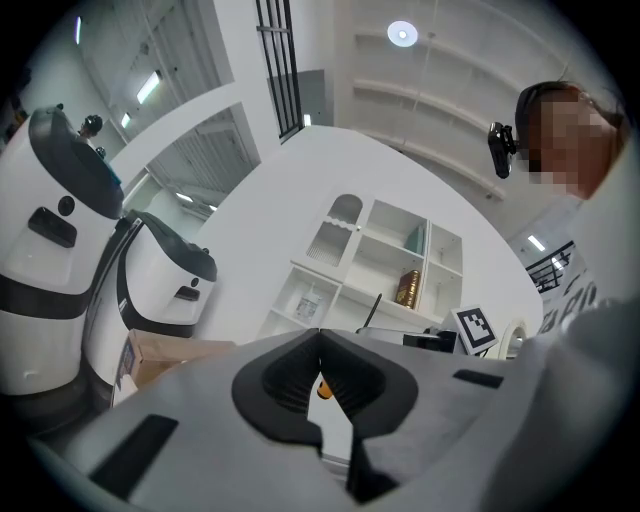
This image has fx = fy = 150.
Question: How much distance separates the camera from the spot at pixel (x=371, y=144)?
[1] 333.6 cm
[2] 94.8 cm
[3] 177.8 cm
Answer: [3]

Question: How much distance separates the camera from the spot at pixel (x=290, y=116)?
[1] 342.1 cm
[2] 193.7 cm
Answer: [2]

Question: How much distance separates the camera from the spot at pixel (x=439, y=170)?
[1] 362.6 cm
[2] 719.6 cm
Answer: [1]

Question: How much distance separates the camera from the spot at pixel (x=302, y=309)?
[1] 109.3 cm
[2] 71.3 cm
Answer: [2]

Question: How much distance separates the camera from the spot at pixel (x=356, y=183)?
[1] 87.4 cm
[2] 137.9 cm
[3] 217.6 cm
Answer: [2]

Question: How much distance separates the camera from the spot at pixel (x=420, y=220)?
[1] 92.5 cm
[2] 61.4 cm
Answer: [1]

